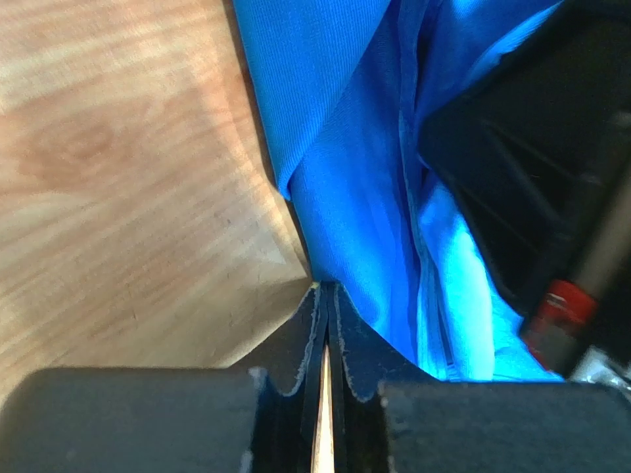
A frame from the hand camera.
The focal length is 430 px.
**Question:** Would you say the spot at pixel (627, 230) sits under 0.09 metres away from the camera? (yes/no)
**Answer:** Yes.

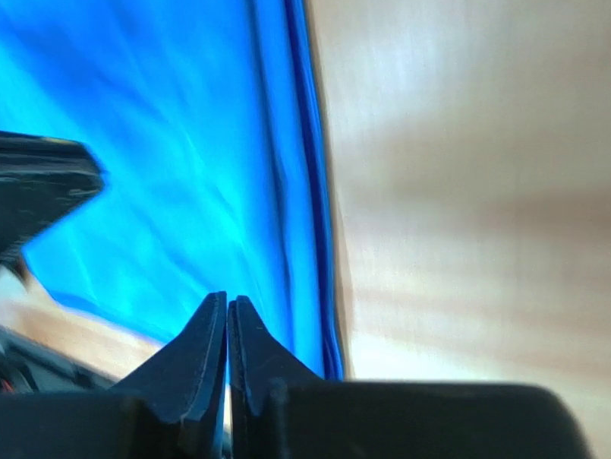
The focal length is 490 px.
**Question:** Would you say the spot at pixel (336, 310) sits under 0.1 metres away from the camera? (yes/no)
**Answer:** No.

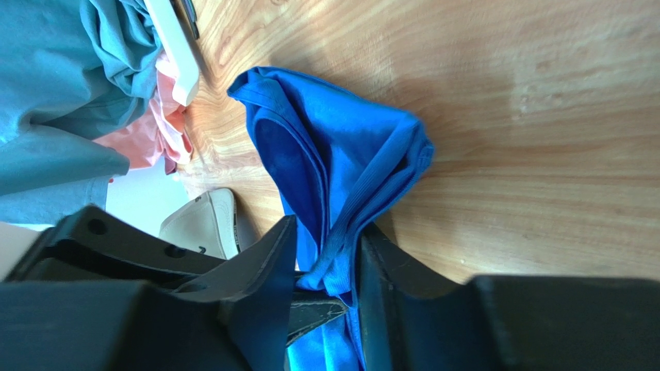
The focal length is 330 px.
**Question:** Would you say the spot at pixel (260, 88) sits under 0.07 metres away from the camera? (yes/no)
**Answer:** No.

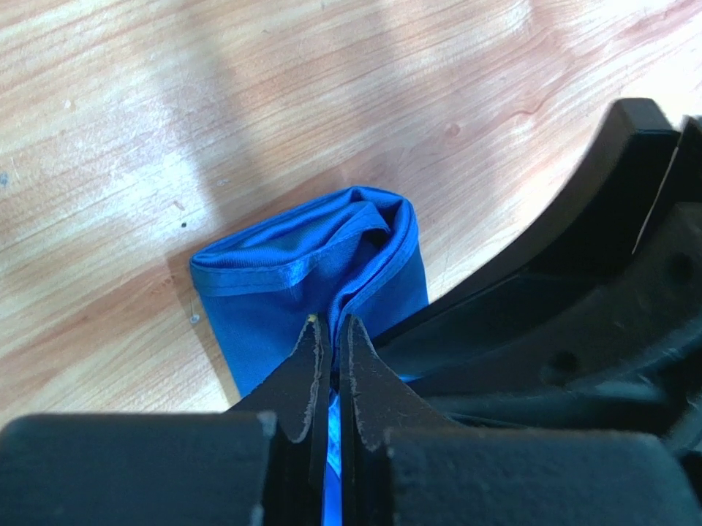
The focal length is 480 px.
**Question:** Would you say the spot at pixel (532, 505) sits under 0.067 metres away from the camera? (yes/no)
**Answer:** Yes.

